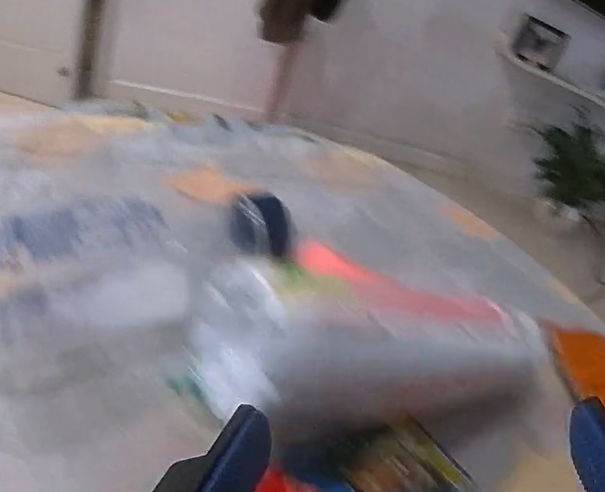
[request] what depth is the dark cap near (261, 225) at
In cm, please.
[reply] 22.7 centimetres
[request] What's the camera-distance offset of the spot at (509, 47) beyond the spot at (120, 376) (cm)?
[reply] 139.0 centimetres
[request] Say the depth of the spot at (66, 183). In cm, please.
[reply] 25.6 centimetres
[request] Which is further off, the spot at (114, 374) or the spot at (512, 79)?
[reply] the spot at (512, 79)
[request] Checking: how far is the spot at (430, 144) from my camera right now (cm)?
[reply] 188.3 centimetres
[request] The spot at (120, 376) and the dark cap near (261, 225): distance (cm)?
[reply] 9.2 centimetres
